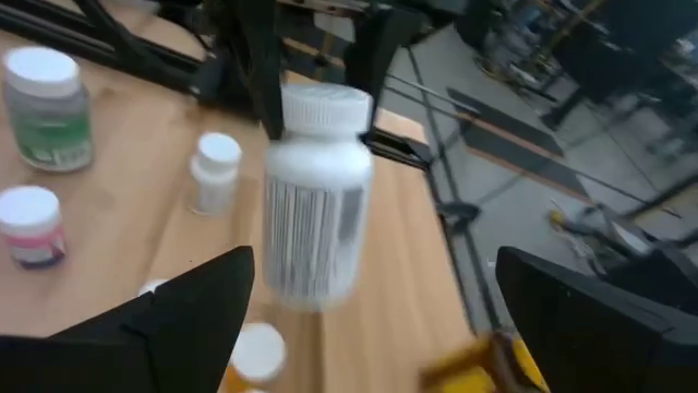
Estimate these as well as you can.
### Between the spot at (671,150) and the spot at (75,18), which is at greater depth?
spot at (671,150)

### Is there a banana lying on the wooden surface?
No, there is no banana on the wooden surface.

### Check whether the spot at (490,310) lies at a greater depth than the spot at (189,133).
Yes

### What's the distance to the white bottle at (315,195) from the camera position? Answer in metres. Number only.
0.191

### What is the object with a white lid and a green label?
A jar with a screw-on lid

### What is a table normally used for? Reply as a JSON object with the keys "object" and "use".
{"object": "table", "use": "holding things on a flat, raised surface"}

